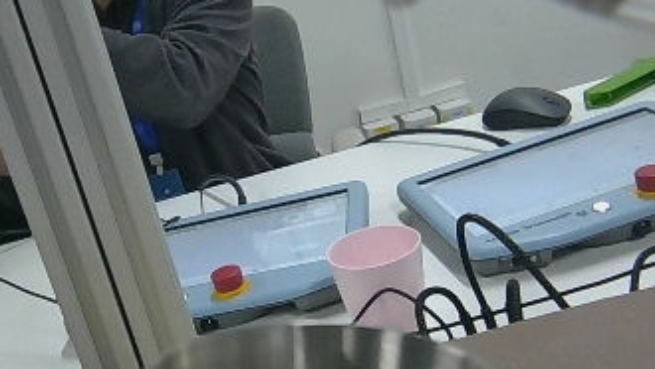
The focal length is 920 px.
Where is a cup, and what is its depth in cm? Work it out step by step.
Location: (372, 258)
Edges: (334, 277), (423, 277)
Size in the image = 423 - 334 = 89 px
Actual size ≈ 6.9 cm
Depth = focal length × actual size / size in the image = 920 × 6.9 / 89 = 71.3 cm
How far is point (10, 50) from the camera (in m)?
0.437
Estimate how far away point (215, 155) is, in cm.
130.0
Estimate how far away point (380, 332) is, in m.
0.131
